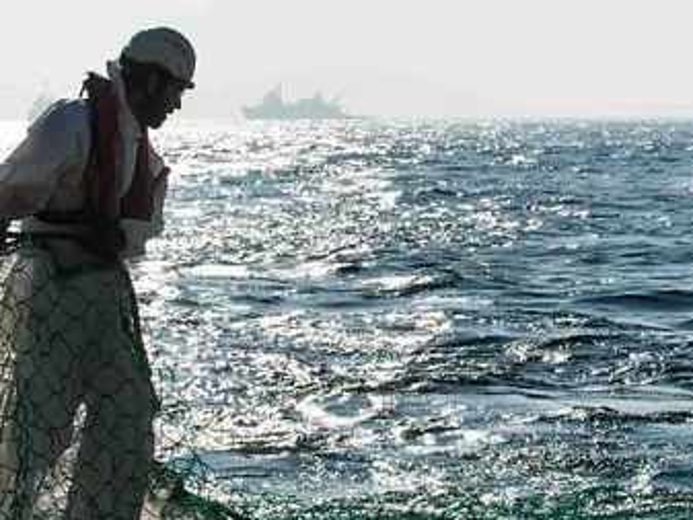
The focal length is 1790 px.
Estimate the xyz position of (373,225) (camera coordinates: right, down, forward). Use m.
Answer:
(0.49, -0.64, 32.81)

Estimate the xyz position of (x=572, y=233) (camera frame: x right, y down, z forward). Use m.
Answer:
(3.85, -0.45, 30.56)

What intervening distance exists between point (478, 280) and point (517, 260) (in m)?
3.23

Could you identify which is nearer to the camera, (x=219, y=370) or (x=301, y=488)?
(x=301, y=488)

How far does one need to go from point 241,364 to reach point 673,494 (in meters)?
5.52

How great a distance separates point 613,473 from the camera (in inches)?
383

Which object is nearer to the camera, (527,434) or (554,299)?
(527,434)

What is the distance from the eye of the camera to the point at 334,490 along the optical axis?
9.22 meters

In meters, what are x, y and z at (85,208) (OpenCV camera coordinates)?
(-0.88, -0.17, 6.04)

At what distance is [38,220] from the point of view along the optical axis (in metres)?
6.02

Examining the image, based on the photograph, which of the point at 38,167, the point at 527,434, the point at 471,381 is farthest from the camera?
the point at 471,381

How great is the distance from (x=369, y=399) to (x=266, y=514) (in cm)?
506

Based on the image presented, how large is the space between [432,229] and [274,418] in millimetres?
20312

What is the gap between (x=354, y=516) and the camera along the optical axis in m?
6.64

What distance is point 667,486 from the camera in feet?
30.7

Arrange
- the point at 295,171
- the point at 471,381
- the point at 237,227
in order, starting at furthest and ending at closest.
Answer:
the point at 295,171 > the point at 237,227 > the point at 471,381

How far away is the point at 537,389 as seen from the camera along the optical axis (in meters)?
12.9

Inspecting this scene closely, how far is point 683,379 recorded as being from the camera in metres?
13.3

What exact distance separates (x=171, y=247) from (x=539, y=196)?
678 inches

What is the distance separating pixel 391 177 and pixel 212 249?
29106 millimetres

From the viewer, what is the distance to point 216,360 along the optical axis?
14331mm

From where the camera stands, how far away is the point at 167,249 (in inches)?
1068

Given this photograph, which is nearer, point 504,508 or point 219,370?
point 504,508
